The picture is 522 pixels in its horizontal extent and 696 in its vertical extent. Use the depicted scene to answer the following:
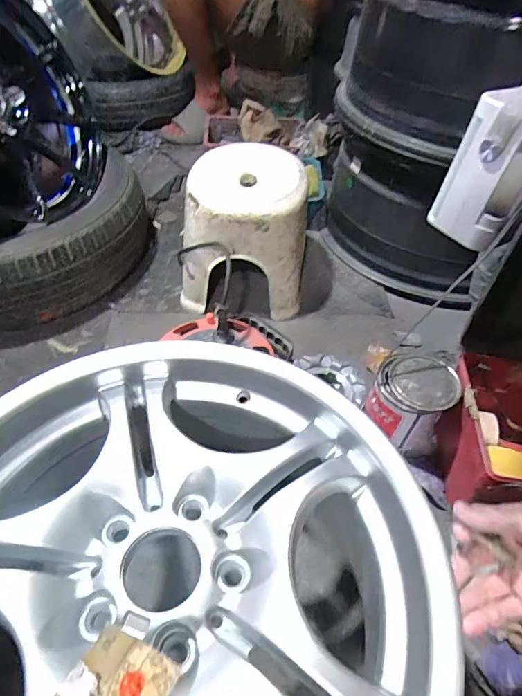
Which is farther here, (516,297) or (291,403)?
(516,297)

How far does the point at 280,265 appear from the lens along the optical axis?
773 millimetres

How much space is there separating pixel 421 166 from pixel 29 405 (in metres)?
0.702

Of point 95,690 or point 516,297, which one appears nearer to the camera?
point 95,690

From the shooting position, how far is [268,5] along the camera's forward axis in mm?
1034

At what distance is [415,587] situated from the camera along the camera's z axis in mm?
359

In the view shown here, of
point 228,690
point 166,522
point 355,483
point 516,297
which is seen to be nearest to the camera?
point 228,690

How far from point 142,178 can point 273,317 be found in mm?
597

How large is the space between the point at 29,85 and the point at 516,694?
1.162 m

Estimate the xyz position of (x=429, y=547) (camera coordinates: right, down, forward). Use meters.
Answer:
(0.142, 0.168, 0.363)

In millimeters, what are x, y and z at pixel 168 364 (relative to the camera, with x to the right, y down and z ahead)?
(-107, 20, 497)

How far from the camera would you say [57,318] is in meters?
0.829

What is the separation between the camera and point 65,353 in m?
0.775

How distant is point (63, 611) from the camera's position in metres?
0.335

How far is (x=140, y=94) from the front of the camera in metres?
1.254

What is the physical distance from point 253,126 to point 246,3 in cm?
28.0

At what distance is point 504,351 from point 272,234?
1.344 feet

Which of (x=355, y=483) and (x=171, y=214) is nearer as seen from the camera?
(x=355, y=483)

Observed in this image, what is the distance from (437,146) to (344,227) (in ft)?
0.936

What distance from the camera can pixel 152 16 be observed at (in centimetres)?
124.8

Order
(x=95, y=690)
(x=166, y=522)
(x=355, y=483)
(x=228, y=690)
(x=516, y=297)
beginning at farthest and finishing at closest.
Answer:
1. (x=516, y=297)
2. (x=355, y=483)
3. (x=166, y=522)
4. (x=228, y=690)
5. (x=95, y=690)

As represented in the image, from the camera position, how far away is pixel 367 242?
3.025 feet

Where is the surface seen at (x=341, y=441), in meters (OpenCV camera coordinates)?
(0.085, 0.098, 0.453)
